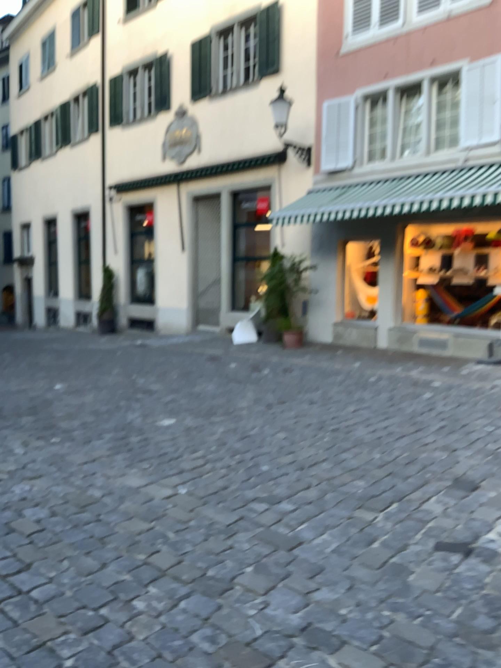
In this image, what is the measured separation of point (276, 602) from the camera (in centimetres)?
222

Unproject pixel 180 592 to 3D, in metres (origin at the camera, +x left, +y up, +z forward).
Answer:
(0.28, -1.07, 2.27)

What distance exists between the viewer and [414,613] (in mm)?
2189

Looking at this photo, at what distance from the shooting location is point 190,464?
382cm

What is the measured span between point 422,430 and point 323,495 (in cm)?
179

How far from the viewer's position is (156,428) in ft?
15.4

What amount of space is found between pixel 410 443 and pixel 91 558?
2.73 metres

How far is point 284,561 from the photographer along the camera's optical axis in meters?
2.56

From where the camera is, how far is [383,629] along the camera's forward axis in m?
2.09

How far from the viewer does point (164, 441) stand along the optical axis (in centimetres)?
434

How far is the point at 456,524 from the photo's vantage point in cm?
297

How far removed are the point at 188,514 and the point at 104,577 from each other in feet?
2.36

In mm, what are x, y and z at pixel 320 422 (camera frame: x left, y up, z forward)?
(-633, -849, 4969)

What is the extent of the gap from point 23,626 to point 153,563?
62cm

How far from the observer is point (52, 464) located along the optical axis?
3705 millimetres

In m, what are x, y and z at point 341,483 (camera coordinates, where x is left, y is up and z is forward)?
(-0.58, -0.99, 3.55)

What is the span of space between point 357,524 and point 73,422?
8.94 ft
